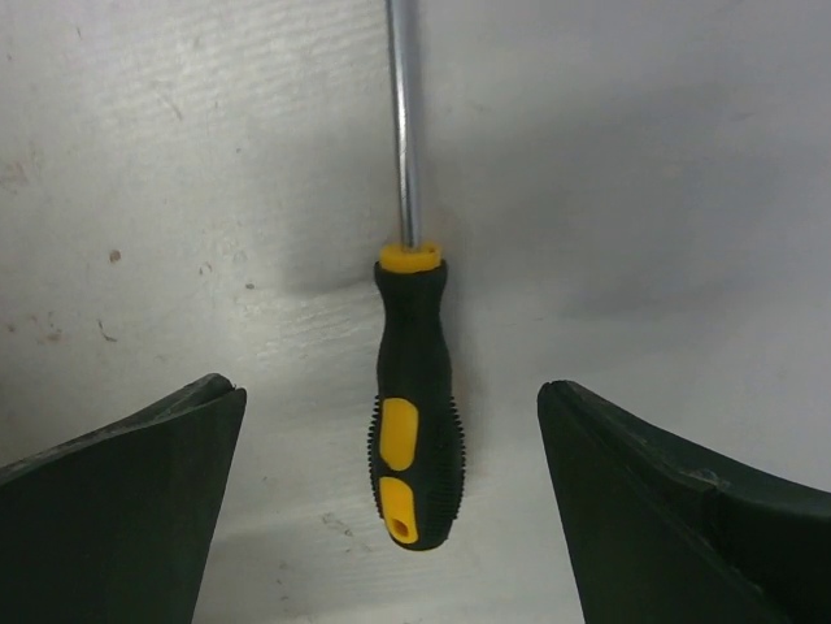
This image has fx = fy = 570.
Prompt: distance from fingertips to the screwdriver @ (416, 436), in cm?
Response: 2.3 cm

